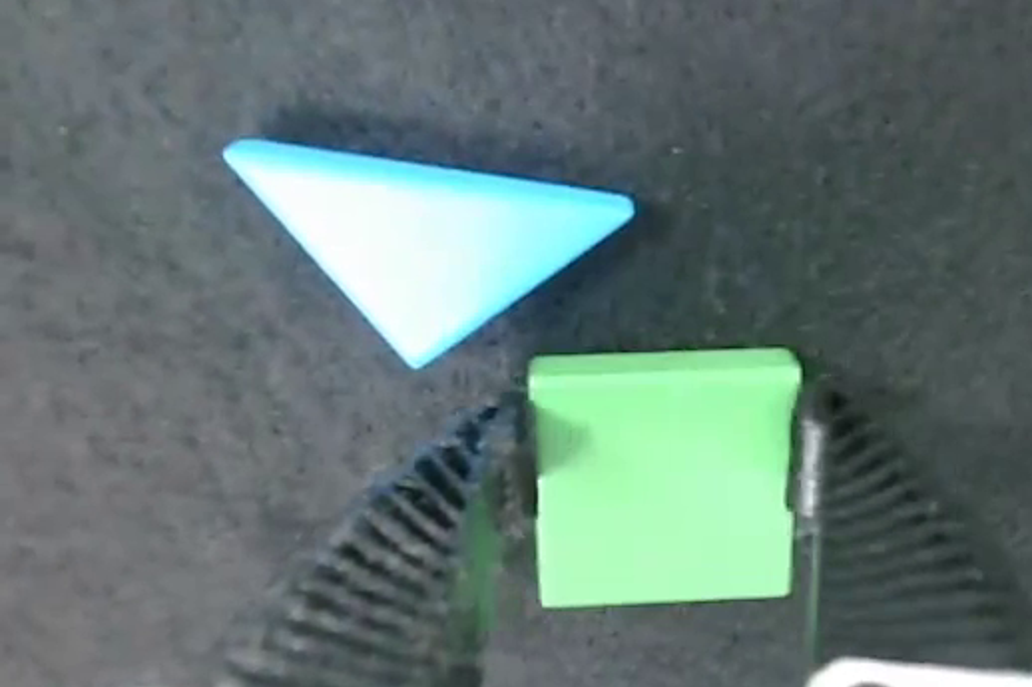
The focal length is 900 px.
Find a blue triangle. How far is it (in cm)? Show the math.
Location: (429, 243)
Endpoints: (402, 358), (431, 167)
Size in the image = √((431 - 402)² + (358 - 167)²) = 193 px
Actual size ≈ 2.4 cm
Distance from the camera = focal length × actual size / size in the image = 900 × 2.4 / 193 = 11.2 cm
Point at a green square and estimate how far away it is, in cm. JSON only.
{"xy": [662, 480], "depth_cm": 11.6}
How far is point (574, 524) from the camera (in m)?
0.12
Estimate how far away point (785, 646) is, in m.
0.14
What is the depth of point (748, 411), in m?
0.11
